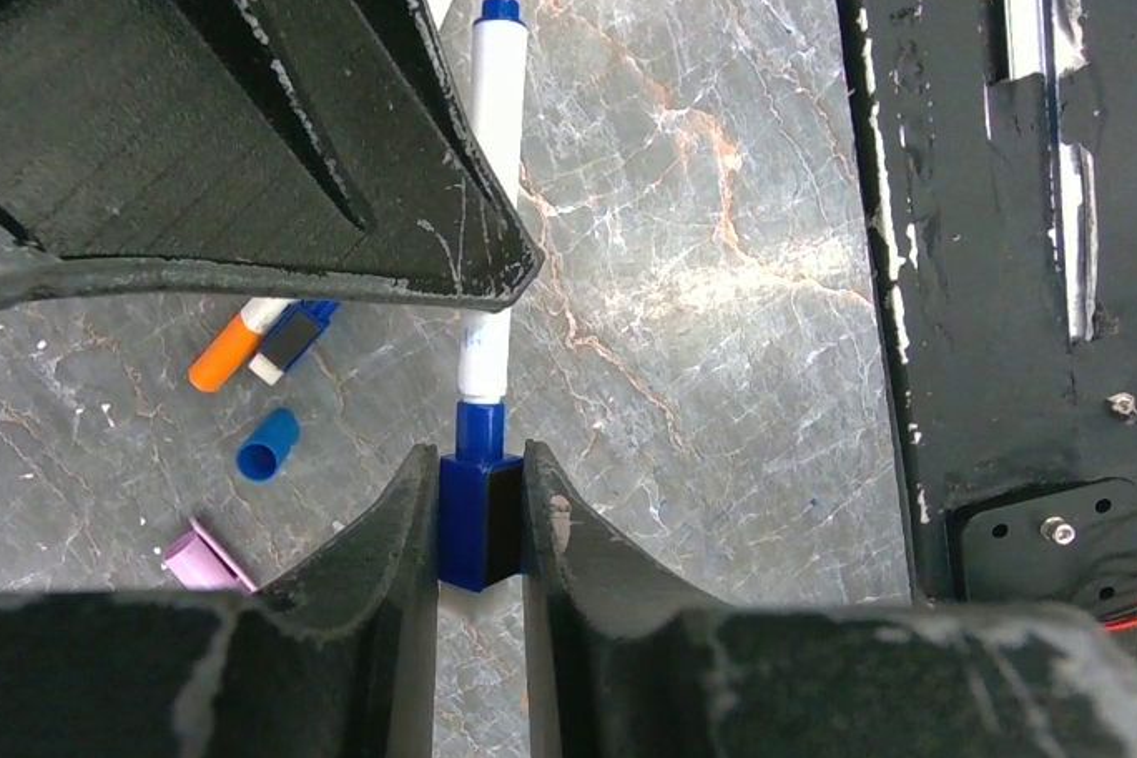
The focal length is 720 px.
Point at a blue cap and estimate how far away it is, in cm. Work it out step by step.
Pixel: (261, 452)
Opposite edges: (243, 476), (294, 417)
Size in the image = √((294 - 243)² + (476 - 417)²) = 78 px
Actual size ≈ 2.9 cm
Depth = focal length × actual size / size in the image = 720 × 2.9 / 78 = 26.8 cm
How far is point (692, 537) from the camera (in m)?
0.287
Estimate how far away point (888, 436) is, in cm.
27.8
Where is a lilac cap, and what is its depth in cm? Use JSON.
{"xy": [198, 561], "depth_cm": 26.4}
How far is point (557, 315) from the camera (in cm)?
26.2
